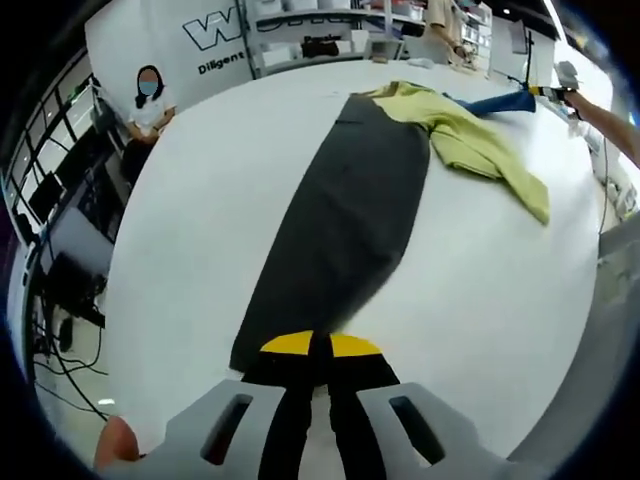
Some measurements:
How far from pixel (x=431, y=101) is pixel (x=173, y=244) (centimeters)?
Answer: approx. 44.9 centimeters
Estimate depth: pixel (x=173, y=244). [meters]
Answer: approx. 0.184 meters
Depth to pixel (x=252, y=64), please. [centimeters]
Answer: approx. 163.6 centimeters
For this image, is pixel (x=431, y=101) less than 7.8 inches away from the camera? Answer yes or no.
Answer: no
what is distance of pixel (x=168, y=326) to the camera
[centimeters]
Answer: approx. 13.2 centimeters
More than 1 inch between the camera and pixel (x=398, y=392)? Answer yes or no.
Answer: yes
